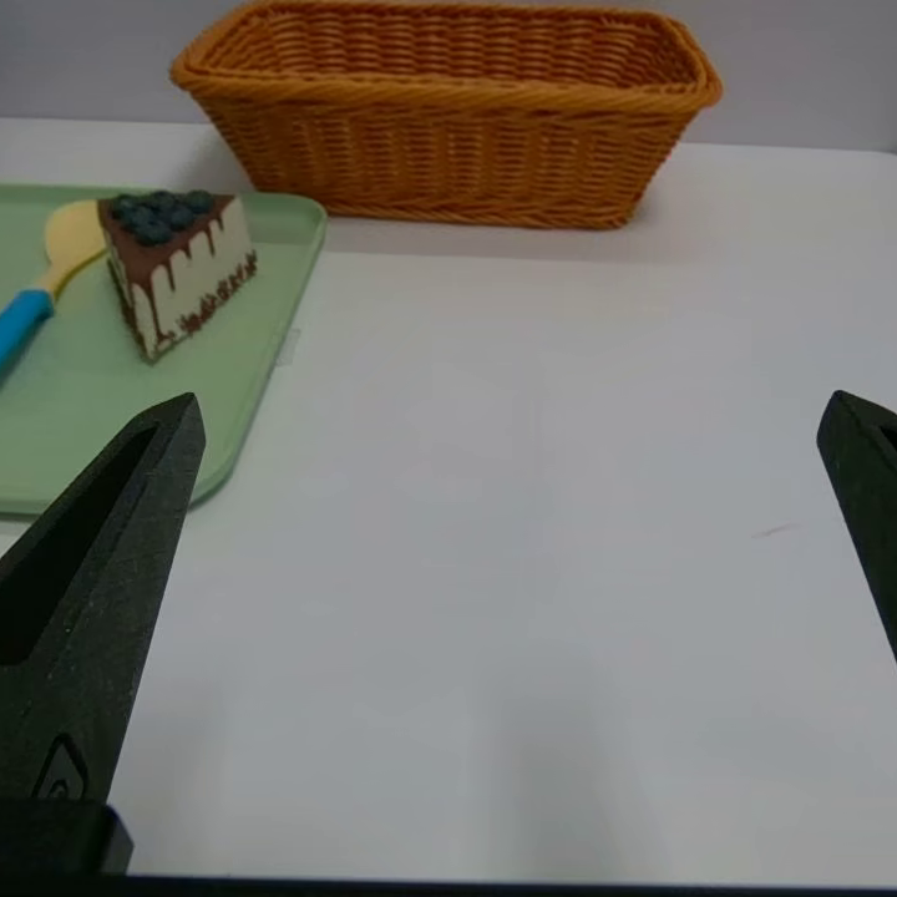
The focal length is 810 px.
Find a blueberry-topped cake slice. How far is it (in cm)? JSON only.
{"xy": [180, 251], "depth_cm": 35.6}
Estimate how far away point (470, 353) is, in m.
0.374
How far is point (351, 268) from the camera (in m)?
0.437
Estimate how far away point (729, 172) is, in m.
0.555
